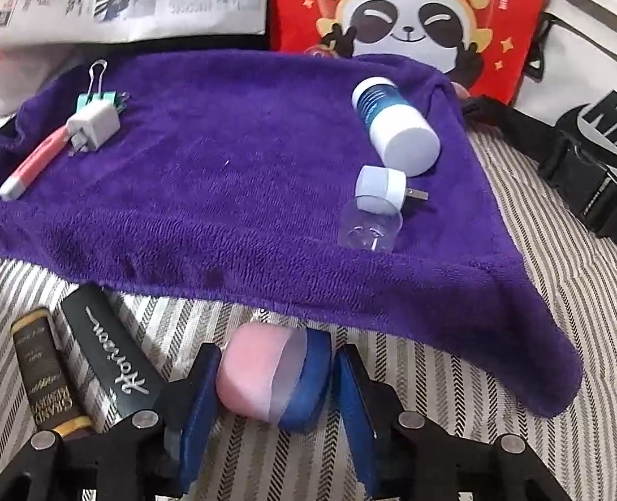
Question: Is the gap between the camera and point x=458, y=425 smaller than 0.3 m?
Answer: Yes

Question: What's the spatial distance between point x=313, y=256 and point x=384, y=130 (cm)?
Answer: 10.8

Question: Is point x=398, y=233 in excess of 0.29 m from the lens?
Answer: No

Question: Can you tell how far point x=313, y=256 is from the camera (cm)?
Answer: 11.1

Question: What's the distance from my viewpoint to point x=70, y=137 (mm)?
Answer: 195

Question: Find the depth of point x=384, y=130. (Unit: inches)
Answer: 7.2

